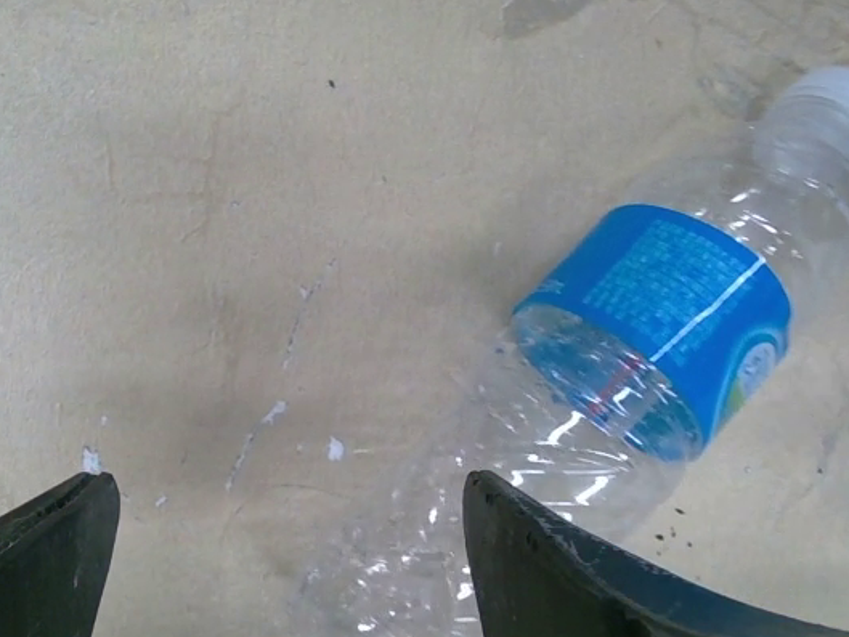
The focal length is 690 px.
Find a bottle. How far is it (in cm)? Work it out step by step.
Position in the image: (645, 340)
Opposite edges: (517, 306), (698, 455)
Span in the image = sqrt((698 - 517)^2 + (455 - 306)^2) = 234 px
True span: about 6.1 cm
Depth = focal length * true span / span in the image = 690 * 6.1 / 234 = 18.0 cm
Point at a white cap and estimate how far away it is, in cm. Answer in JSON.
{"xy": [844, 85], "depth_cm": 23.4}
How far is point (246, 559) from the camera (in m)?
0.206
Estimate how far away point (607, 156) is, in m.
0.226
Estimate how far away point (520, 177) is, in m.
0.220
